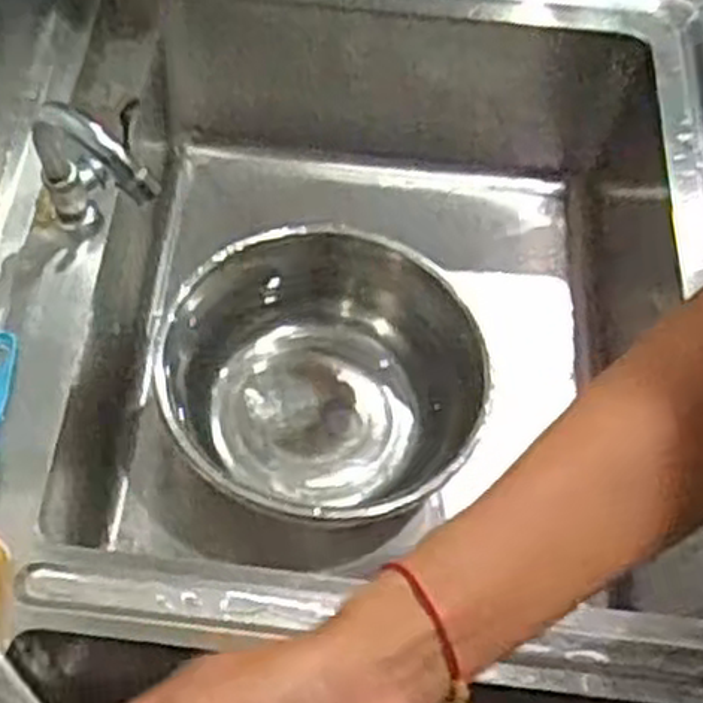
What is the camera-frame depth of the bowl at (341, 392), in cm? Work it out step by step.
Edges: (154, 373), (489, 373)
Real span parallel to the image plane ≈ 27.4 cm
Apparent span = 489 - 154 = 335 px
Focal length ≈ 1050 px
Distance = focal length × real span / apparent span = 1050 × 27.4 / 335 = 85.9 cm
